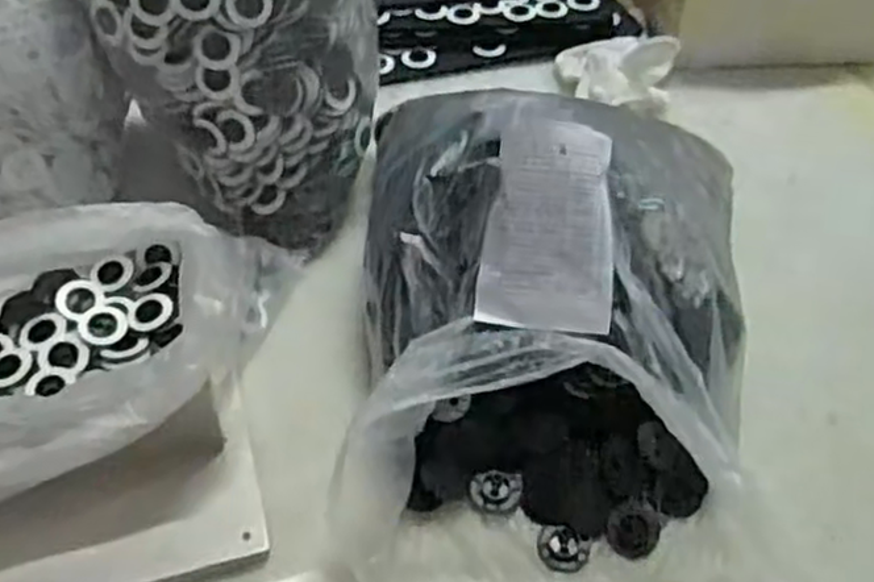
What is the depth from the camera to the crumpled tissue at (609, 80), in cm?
77.0
